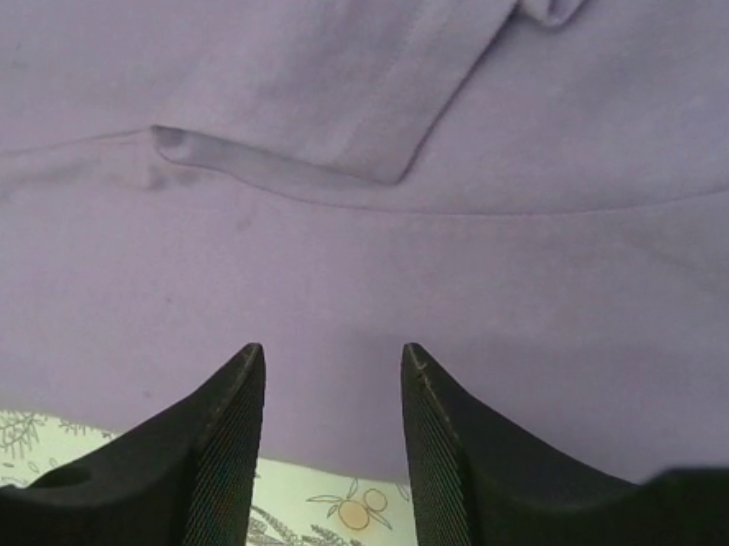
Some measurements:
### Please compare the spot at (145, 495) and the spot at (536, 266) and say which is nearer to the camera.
The spot at (145, 495).

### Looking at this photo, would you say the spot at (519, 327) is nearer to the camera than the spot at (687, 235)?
Nope.

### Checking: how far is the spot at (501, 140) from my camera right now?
185 mm.

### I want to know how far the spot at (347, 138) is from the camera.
206 mm.

